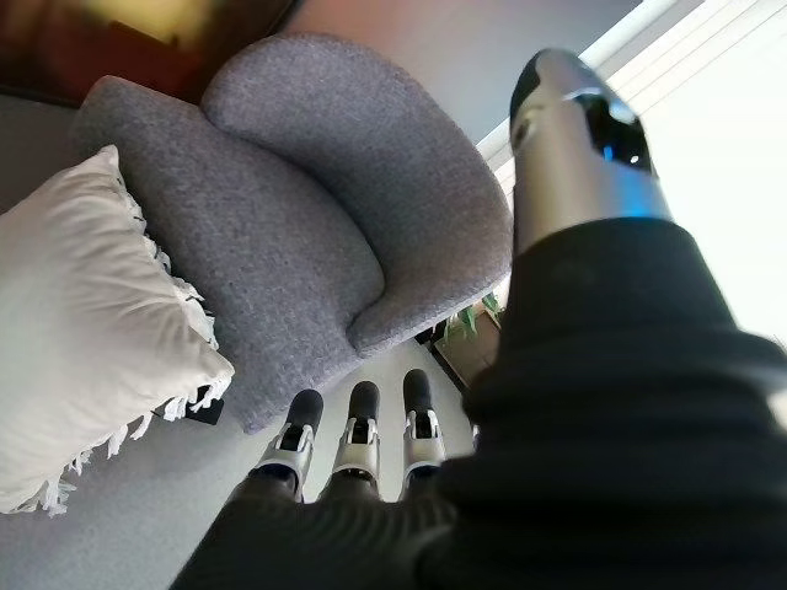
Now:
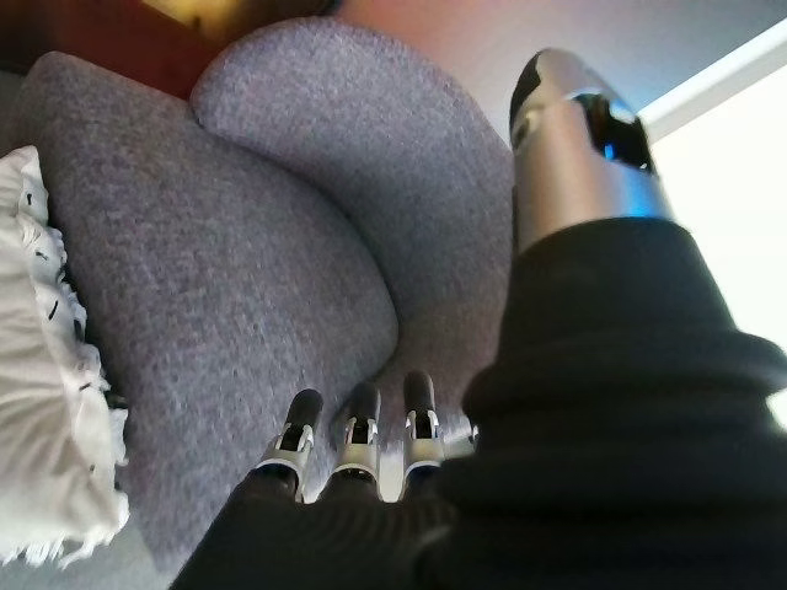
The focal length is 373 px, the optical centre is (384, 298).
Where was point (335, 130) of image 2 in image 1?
[314, 118]
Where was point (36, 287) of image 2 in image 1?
[142, 238]
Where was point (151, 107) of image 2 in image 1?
[179, 112]
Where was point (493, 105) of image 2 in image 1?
[437, 86]
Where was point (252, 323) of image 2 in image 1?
[283, 260]
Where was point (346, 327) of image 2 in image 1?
[345, 269]
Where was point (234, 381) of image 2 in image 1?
[281, 295]
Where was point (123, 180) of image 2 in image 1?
[180, 164]
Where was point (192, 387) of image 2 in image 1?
[257, 297]
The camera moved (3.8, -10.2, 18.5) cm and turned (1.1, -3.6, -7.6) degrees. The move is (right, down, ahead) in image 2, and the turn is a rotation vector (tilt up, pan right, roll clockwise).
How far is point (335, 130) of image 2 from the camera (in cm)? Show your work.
Same point in image 1: (314, 118)
Lens distortion: small
Without the rotation = (314, 118) rotated by (-1.1, 3.6, 7.6) degrees = (362, 122)
Disparity in x = 362 - 335 = 27 px
Pixels from centre = 362 - 384 = -22 px
Depth = (focal length * move right - pixels from centre * move ahead) / disparity = (373 * 3.8 - (-22) * 18.5) / 27 = (1417.4 - (-407)) / 27 = 1824.4 / 27 = 67.6 cm
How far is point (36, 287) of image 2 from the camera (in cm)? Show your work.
Same point in image 1: (142, 238)
Lens distortion: small
Without the rotation = (142, 238) rotated by (-1.1, 3.6, 7.6) degrees = (184, 219)
Disparity in x = 184 - 36 = 148 px
Pixels from centre = 184 - 384 = -200 px
Depth = (focal length * move right - pixels from centre * move ahead) / disparity = (373 * 3.8 - (-200) * 18.5) / 148 = (1417.4 - (-3700)) / 148 = 5117.4 / 148 = 34.6 cm
